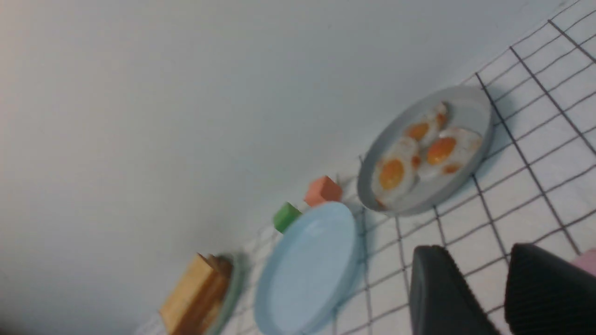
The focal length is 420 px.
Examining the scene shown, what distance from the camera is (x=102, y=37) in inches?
22.06

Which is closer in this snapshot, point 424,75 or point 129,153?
point 424,75

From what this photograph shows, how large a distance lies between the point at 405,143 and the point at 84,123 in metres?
0.480

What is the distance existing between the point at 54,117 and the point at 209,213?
11.06 inches

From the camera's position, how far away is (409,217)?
46.0 centimetres

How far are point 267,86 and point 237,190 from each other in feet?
0.664

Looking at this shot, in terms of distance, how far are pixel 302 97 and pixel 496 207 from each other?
310 mm

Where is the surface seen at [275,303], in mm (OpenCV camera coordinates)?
(-41, 170, 560)

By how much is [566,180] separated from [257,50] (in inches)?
15.17

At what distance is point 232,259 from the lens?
74.1cm

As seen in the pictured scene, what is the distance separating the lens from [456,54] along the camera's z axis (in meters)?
0.533

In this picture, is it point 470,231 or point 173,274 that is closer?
point 470,231

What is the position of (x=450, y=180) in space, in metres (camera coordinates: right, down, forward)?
(0.143, 0.006, 0.421)

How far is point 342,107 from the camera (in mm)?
595

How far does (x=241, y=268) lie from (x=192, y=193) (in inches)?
5.96

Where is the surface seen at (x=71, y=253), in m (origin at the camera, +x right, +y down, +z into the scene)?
(-0.470, 0.158, 0.850)

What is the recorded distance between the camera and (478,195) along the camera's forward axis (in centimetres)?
40.1

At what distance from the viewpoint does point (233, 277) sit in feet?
2.235

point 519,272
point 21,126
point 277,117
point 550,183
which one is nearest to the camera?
point 519,272

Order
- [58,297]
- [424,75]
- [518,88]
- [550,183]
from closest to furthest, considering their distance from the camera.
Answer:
[550,183] → [518,88] → [424,75] → [58,297]

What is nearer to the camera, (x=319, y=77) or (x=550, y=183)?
(x=550, y=183)

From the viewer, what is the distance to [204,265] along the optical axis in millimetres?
692

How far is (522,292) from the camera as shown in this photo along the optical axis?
10.3cm
